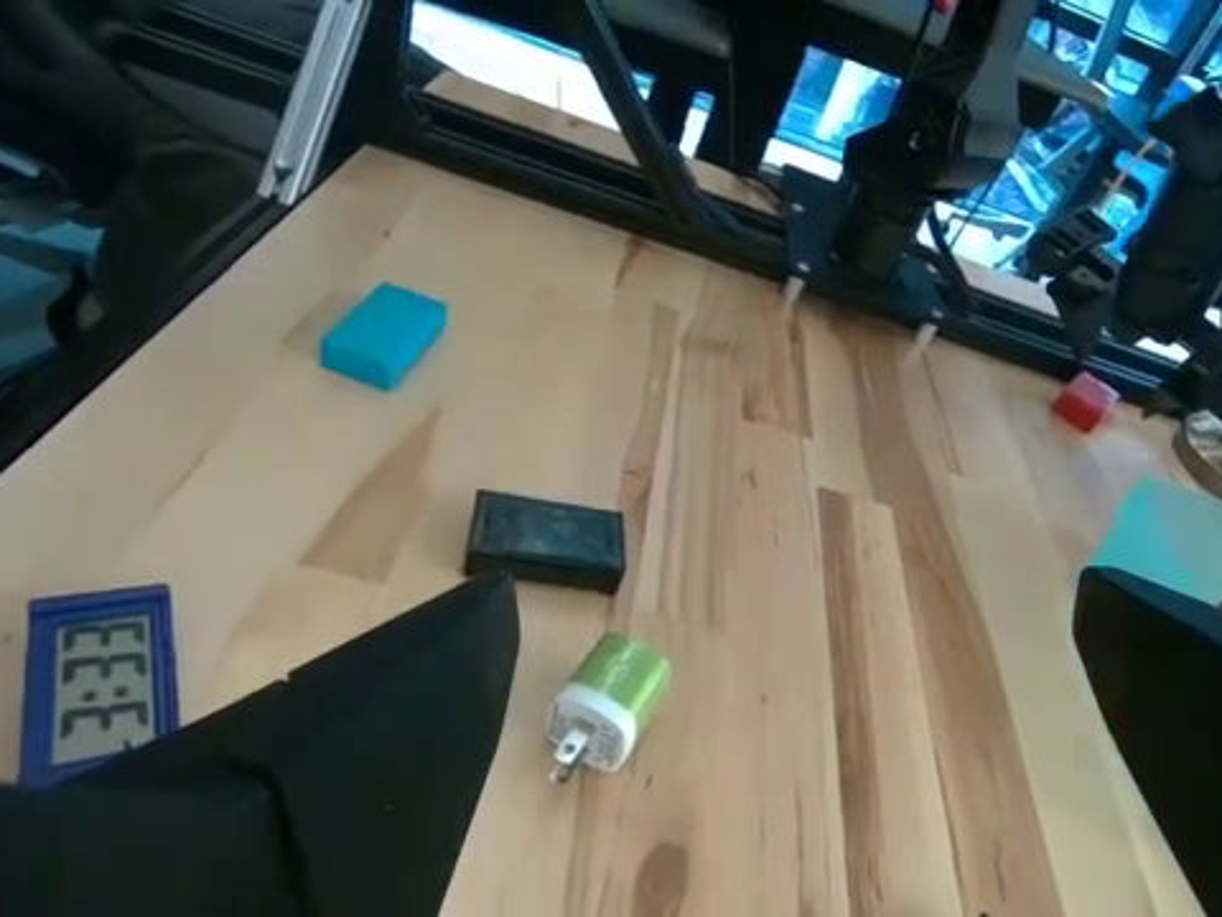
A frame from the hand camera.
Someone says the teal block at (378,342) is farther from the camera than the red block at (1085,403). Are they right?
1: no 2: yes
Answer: 1
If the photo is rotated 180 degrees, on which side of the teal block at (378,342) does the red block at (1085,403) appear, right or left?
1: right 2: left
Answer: 2
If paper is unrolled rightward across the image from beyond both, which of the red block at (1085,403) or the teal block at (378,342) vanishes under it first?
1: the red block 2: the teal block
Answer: 2
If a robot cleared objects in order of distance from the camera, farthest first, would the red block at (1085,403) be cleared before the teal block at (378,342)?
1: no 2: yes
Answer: 2
